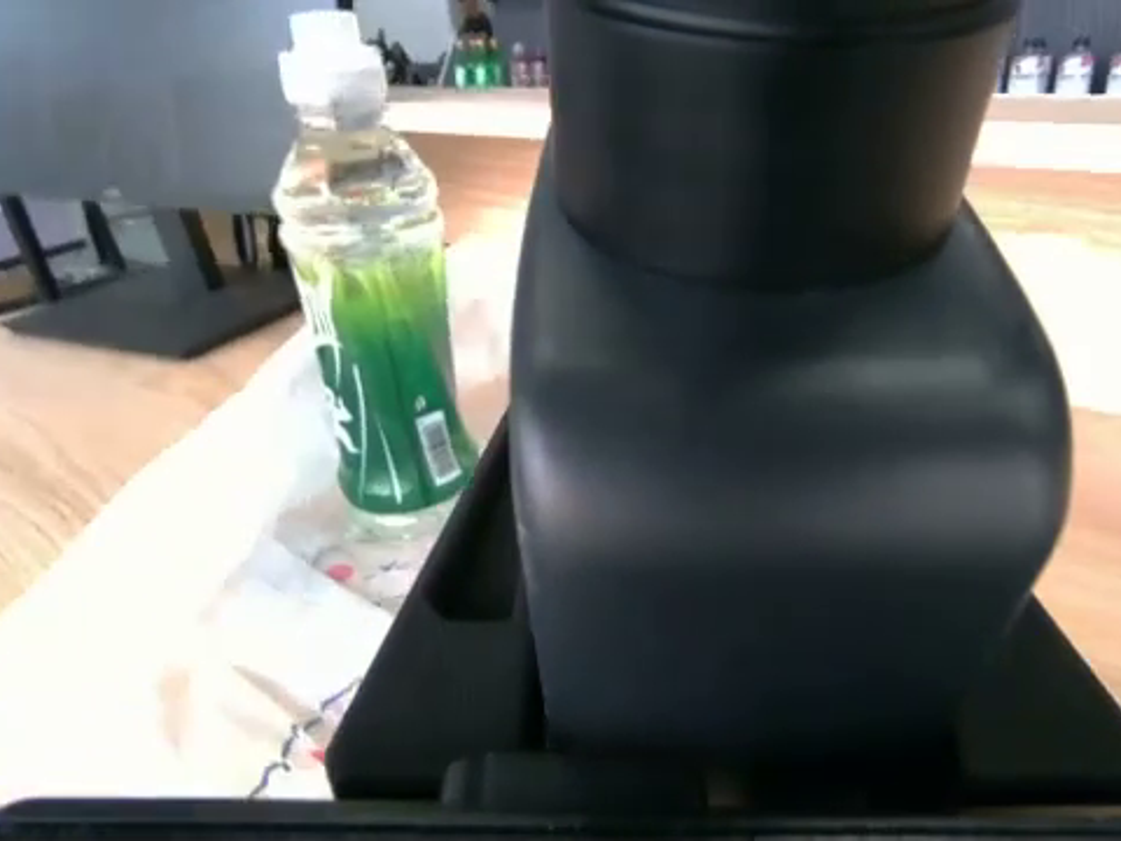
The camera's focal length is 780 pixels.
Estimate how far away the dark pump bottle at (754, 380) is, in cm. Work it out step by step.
Physical size ≈ 3.9 cm
Endpoints: (512, 380), (1061, 380)
Size in pixels = 1061 - 512 = 549 px
Distance from the camera = focal length × physical size / size in pixels = 780 × 3.9 / 549 = 5.5 cm
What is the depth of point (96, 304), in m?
0.715
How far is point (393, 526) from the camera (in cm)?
38.1
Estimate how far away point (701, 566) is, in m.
0.054
